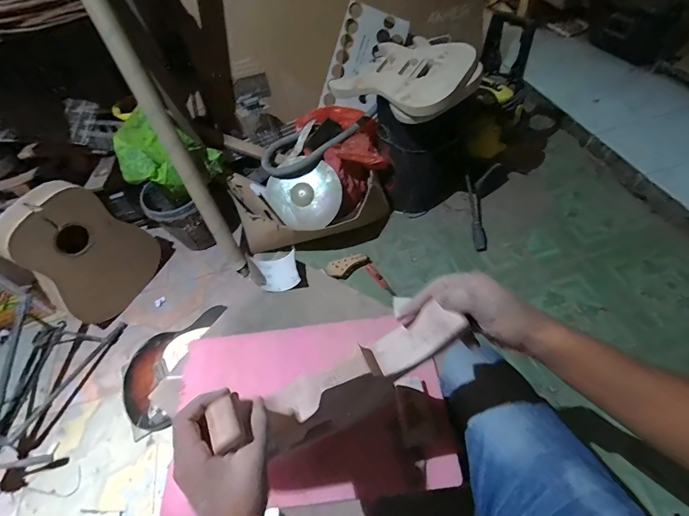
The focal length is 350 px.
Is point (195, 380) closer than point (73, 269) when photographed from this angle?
Yes

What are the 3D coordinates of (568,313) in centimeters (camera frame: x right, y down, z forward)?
(79.3, 19.7, 122.8)

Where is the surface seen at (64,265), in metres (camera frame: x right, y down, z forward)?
(-0.917, 0.023, 1.134)

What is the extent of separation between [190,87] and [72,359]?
3.746 ft

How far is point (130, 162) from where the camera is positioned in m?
1.17

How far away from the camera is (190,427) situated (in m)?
0.32

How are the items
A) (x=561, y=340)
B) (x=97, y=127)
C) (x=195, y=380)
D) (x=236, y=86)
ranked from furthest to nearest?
(x=236, y=86) → (x=97, y=127) → (x=195, y=380) → (x=561, y=340)

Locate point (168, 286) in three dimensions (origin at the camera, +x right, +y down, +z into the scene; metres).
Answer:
(-0.706, 0.116, 1.391)

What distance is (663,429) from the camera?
0.34 meters

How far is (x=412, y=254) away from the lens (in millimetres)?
1356

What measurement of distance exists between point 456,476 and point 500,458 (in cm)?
12.8

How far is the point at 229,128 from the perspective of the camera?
160.4 cm

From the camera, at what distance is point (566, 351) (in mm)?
339

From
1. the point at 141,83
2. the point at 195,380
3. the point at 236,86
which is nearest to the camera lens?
the point at 195,380

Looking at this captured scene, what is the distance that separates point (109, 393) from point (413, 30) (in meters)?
1.82

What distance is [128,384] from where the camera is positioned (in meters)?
1.13

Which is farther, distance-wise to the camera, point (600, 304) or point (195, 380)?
point (600, 304)

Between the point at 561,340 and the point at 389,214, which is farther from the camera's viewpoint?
the point at 389,214

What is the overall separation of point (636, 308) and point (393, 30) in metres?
1.39

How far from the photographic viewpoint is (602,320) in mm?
1209

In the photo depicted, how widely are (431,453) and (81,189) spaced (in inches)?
48.43

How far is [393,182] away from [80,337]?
1.31 metres

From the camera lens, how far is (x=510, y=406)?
1.794ft
